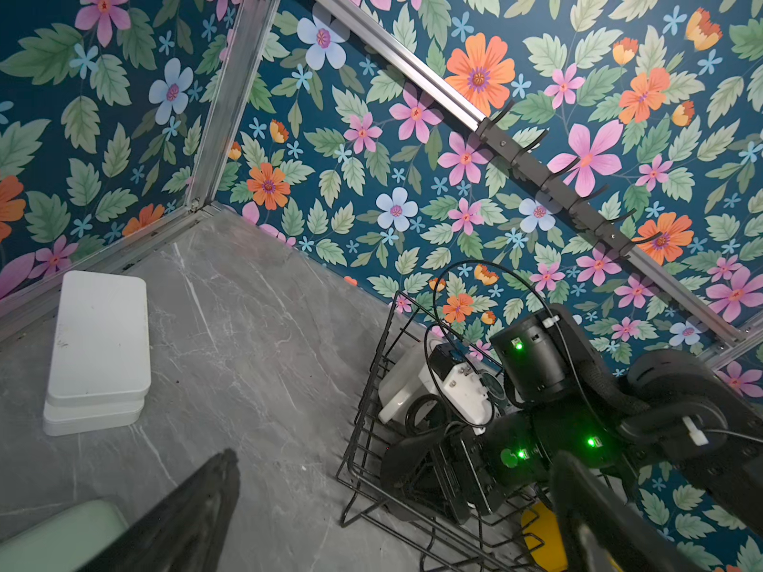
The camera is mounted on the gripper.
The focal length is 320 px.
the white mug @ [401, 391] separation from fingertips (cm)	34
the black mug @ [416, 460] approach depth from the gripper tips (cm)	16
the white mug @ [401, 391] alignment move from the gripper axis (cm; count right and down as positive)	1, 22
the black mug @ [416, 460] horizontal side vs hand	right
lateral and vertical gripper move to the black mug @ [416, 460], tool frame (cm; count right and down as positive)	3, 21
